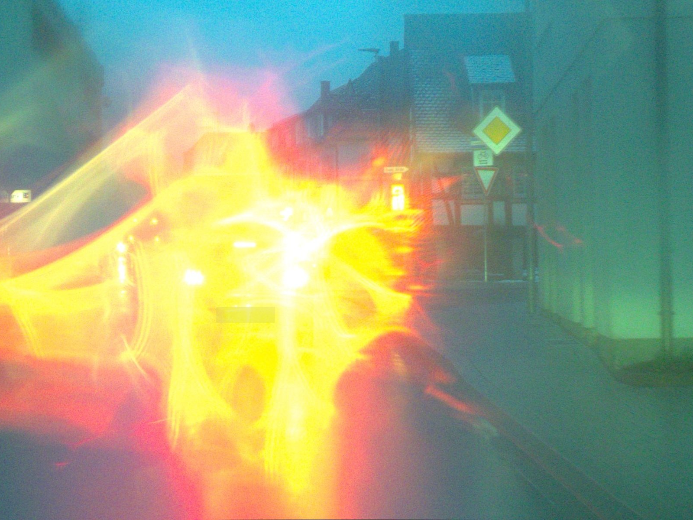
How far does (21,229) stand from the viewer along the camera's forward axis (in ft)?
160

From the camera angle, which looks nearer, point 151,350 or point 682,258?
point 682,258

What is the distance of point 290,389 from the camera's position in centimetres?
1764

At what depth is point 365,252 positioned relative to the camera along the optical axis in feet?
149

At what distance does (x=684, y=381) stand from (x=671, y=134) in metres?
2.34

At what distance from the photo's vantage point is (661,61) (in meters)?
13.9

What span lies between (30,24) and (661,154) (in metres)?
43.1

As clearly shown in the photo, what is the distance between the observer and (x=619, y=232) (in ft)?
46.1

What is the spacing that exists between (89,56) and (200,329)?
5392 cm

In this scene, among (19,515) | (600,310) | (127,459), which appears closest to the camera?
(19,515)

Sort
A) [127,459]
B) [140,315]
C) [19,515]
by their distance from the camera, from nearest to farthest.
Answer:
[19,515] < [127,459] < [140,315]

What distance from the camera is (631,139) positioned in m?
14.0

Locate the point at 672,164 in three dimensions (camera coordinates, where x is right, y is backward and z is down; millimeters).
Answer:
(3047, -13907, -882)

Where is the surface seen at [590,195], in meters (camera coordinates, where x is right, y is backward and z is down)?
(2.83, -17.28, -0.75)

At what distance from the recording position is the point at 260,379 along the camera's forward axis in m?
17.6

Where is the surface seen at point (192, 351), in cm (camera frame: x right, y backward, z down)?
(-182, -1753, 107)

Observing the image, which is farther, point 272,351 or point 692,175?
point 272,351

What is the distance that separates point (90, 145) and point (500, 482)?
4853 cm

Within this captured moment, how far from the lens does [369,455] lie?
9590 millimetres

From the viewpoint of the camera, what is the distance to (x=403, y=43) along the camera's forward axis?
23.8m

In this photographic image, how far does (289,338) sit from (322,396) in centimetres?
79

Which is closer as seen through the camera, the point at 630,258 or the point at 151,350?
the point at 630,258

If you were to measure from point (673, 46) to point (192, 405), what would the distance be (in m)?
7.19
